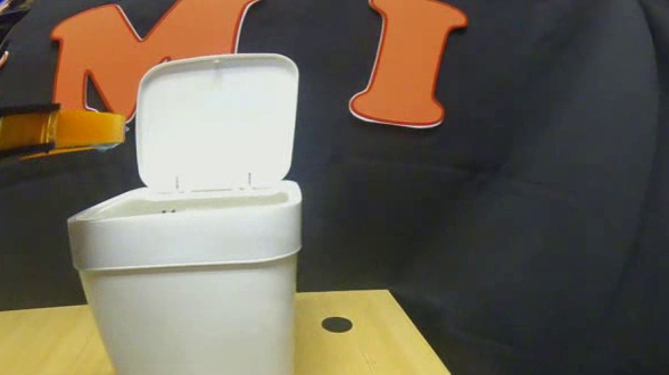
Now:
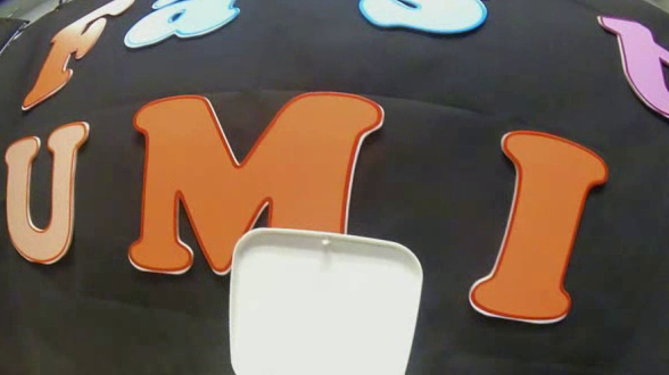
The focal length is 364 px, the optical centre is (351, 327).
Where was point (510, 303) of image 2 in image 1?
[387, 112]
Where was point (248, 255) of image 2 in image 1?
[151, 85]
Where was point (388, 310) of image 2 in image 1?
[271, 106]
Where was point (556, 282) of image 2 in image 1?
[428, 94]
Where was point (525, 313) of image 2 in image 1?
[402, 119]
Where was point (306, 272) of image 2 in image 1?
[203, 89]
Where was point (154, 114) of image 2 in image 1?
[72, 20]
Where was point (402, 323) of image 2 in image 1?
[284, 115]
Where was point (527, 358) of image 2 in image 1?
[412, 165]
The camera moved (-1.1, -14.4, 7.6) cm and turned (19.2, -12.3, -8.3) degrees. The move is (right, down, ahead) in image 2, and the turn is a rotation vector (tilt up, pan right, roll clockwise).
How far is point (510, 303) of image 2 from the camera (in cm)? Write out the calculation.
Match in image 1: (387, 112)
Lens distortion: too large to triangulate
Depth by eye ≈ 46.3 cm
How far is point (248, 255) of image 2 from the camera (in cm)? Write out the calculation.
Match in image 1: (151, 85)
Lens distortion: too large to triangulate
Depth by eye ≈ 34.0 cm
